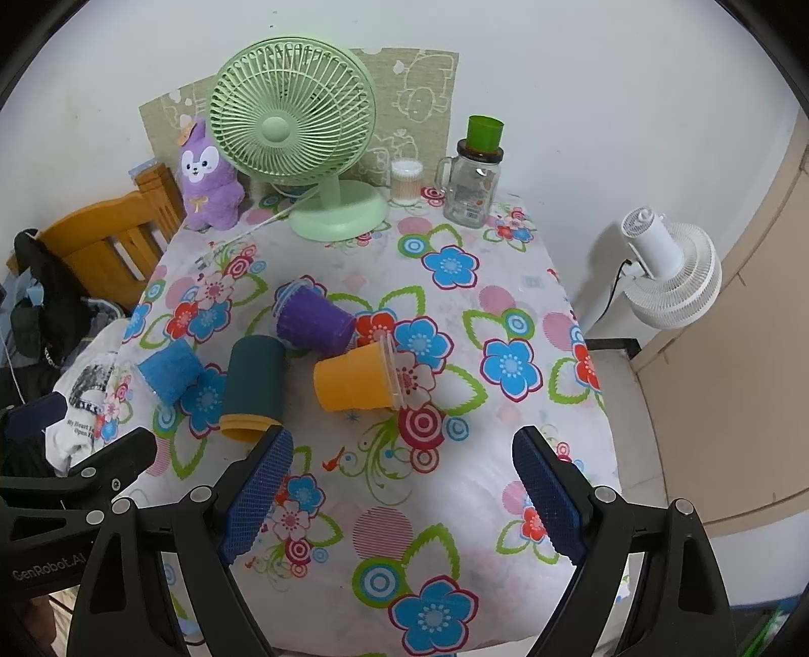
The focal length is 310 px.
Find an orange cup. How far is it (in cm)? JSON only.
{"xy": [357, 382], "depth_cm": 28.4}
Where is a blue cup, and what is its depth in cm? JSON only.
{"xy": [170, 374], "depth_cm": 28.6}
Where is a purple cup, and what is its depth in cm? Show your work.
Pixel: (314, 321)
Opposite edges: (300, 347), (326, 298)
Size in the image = √((326 − 300)² + (347 − 298)²) = 55 px
Physical size ≈ 6.2 cm
Depth = focal length × physical size / size in the image = 310 × 6.2 / 55 = 34.9 cm
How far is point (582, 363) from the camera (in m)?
0.366
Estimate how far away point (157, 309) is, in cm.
39.2
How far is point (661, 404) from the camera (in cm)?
98.3
